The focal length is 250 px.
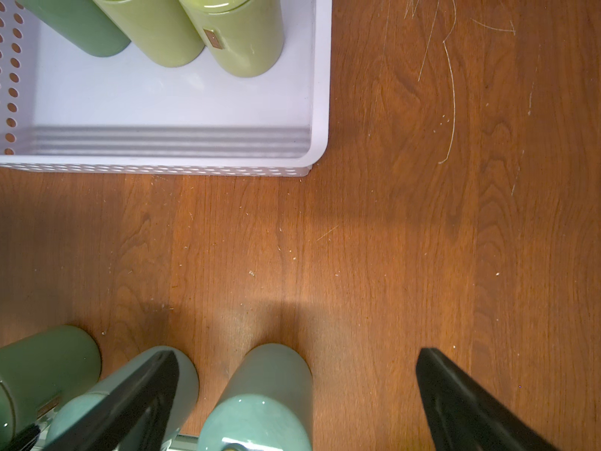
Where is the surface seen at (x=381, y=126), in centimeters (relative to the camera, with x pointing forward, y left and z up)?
(24.9, -8.0, 9.2)

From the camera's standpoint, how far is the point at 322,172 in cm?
25.2

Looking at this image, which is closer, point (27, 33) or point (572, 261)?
point (572, 261)

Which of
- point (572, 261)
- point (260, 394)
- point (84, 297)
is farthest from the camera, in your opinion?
point (84, 297)

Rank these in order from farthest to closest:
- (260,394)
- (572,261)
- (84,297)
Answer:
(84,297) → (572,261) → (260,394)

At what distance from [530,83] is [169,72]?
0.360 metres

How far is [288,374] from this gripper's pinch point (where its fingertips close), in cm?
12.7

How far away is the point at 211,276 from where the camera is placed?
257 mm

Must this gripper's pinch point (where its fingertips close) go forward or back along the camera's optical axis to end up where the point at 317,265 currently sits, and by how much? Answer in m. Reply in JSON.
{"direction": "forward", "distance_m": 0.155}

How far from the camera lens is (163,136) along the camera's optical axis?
0.263 meters

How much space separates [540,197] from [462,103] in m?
0.109

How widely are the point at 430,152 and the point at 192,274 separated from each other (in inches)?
10.34

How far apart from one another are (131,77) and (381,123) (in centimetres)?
26.6

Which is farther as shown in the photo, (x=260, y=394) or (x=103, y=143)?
(x=103, y=143)

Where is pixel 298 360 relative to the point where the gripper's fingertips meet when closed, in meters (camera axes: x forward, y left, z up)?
(0.142, 0.002, -0.069)

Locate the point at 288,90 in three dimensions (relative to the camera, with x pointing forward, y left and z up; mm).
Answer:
(256, 12, 129)

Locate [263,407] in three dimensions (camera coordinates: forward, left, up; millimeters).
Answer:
(164, 24, -109)

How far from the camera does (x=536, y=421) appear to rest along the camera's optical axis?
0.771ft

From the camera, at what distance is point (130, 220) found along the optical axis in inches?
10.39

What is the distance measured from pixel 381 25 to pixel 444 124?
4.43 inches

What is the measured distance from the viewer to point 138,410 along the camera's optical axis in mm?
74

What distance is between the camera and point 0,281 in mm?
270

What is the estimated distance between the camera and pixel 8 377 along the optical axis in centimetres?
19.0

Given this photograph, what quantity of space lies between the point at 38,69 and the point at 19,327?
261mm

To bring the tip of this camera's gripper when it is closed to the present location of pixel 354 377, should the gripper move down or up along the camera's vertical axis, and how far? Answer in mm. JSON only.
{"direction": "down", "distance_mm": 87}

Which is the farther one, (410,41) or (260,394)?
(410,41)

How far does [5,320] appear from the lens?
0.882 ft
